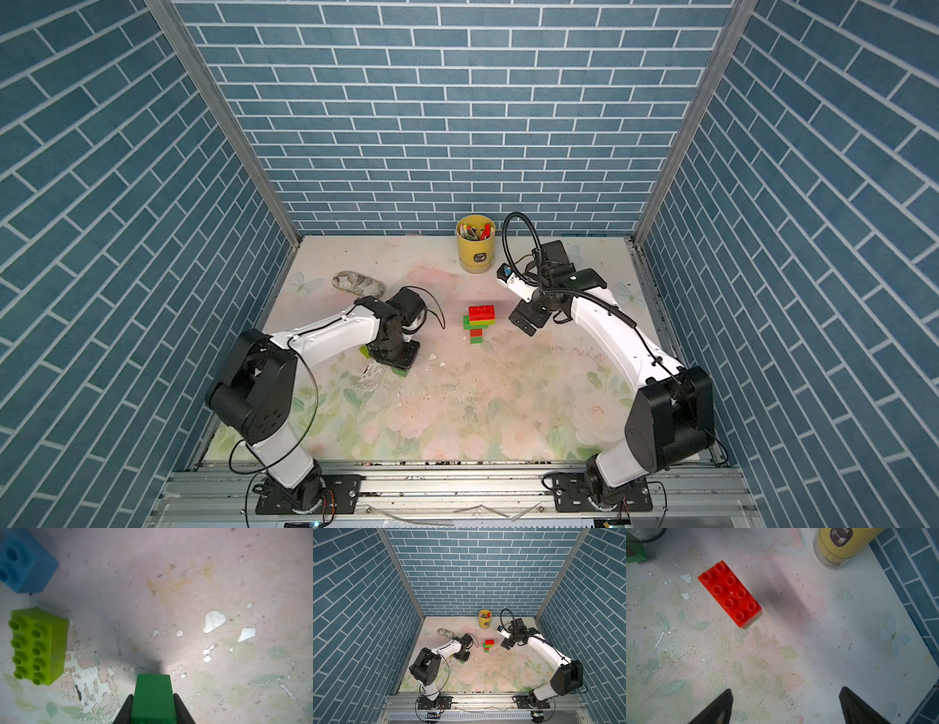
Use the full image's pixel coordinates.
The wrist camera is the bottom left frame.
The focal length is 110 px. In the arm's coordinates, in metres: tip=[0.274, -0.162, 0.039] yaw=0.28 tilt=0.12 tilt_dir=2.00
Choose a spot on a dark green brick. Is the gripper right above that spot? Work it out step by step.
Dark green brick: at (153, 685)
Spot straight below the gripper: (153, 673)
Gap right in the picture ~ 0.000 m
Gap up in the picture ~ 0.009 m, after correcting for the viewing angle (in raw pixels, the point is below the landing spot)
Picture right, in the arm's axes = (cos(yaw), sin(yaw)) = (cos(0.28), sin(0.28)) = (0.961, 0.276)
Picture up, in the arm's axes = (-sin(yaw), cos(yaw)) = (-0.276, 0.961)
Move = gap right * picture right + gap up * picture up = 0.000 * (0.961, 0.276) + 0.009 * (-0.276, 0.961) = (-0.002, 0.009) m
New position = tip + move = (0.274, -0.162) + (-0.002, 0.009) = (0.272, -0.153) m
Length of the move = sqrt((-0.002)**2 + 0.009**2) = 0.009 m
Lined up (within 0.02 m)? 0.009 < 0.02, so yes
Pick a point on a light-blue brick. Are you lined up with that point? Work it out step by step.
Light-blue brick: at (25, 562)
Spot straight below the gripper: (153, 673)
Gap right in the picture ~ -0.083 m
Gap up in the picture ~ 0.097 m
Picture right, in the arm's axes = (cos(yaw), sin(yaw)) = (cos(0.28), sin(0.28)) = (0.961, 0.276)
Picture up, in the arm's axes = (-sin(yaw), cos(yaw)) = (-0.276, 0.961)
Move = gap right * picture right + gap up * picture up = -0.083 * (0.961, 0.276) + 0.097 * (-0.276, 0.961) = (-0.107, 0.070) m
New position = tip + move = (0.274, -0.162) + (-0.107, 0.070) = (0.167, -0.092) m
Length of the move = sqrt((-0.107)**2 + 0.070**2) = 0.128 m
Lined up (within 0.02 m)? 0.128 >= 0.02, so no
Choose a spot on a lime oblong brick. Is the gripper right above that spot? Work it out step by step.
Lime oblong brick: at (38, 646)
Spot straight below the gripper: (153, 673)
Gap right in the picture ~ -0.095 m
Gap up in the picture ~ 0.039 m
Picture right, in the arm's axes = (cos(yaw), sin(yaw)) = (cos(0.28), sin(0.28)) = (0.961, 0.276)
Picture up, in the arm's axes = (-sin(yaw), cos(yaw)) = (-0.276, 0.961)
Move = gap right * picture right + gap up * picture up = -0.095 * (0.961, 0.276) + 0.039 * (-0.276, 0.961) = (-0.102, 0.011) m
New position = tip + move = (0.274, -0.162) + (-0.102, 0.011) = (0.172, -0.151) m
Length of the move = sqrt((-0.102)**2 + 0.011**2) = 0.103 m
Lined up (within 0.02 m)? 0.103 >= 0.02, so no
